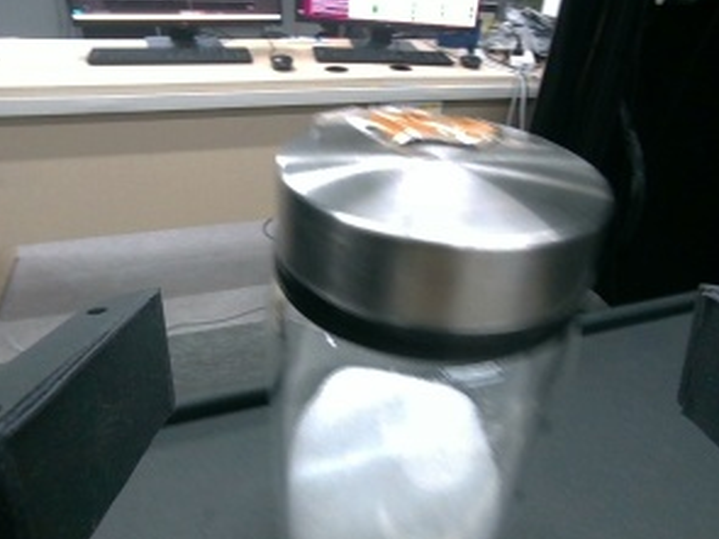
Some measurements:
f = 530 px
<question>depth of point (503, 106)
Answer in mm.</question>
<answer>around 1611 millimeters</answer>
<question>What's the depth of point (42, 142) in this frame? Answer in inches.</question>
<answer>around 52.2 inches</answer>
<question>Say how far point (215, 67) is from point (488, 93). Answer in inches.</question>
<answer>around 32.1 inches</answer>
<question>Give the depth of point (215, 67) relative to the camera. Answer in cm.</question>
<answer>around 157.5 centimeters</answer>
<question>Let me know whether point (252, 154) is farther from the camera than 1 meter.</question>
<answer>yes</answer>
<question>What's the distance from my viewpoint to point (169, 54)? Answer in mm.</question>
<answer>around 1608 millimeters</answer>
